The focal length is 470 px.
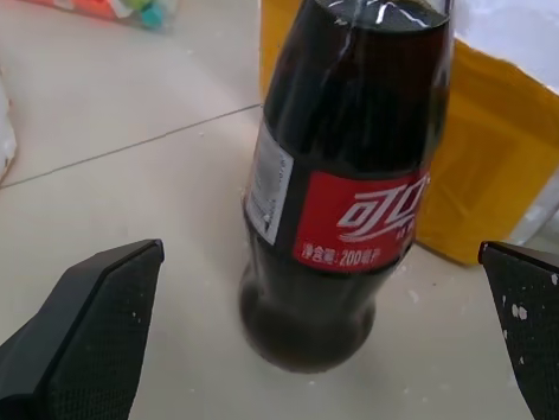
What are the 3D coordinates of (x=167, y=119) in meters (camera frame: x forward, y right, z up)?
(0.292, -0.069, 0.056)

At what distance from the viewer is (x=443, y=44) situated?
4.35 inches

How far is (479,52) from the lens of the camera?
15.6 centimetres

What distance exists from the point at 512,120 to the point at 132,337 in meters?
0.144

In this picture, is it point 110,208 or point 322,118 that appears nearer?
point 322,118

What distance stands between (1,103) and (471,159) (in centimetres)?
22.9

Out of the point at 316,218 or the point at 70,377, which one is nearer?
the point at 70,377

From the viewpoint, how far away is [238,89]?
1.038ft

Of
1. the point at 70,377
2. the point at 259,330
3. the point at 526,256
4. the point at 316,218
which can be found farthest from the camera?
the point at 259,330

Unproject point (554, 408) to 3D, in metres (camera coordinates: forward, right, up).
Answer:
(0.075, 0.045, -0.033)

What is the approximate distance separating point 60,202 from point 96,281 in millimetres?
183

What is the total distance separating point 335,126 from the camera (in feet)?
0.370

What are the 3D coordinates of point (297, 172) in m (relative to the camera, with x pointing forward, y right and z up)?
(0.121, 0.005, 0.010)

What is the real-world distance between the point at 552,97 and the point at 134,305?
14.2 centimetres

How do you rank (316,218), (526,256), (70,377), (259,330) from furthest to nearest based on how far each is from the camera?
(259,330) → (316,218) → (526,256) → (70,377)

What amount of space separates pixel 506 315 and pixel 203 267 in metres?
0.150

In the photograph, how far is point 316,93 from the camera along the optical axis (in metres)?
0.113

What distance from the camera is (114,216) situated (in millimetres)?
235

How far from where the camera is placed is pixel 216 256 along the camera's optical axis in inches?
8.74

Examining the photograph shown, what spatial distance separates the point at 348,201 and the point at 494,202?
0.095 meters

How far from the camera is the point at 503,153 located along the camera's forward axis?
0.562 ft

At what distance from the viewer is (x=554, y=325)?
0.249ft

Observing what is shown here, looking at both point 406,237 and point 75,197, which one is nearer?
point 406,237
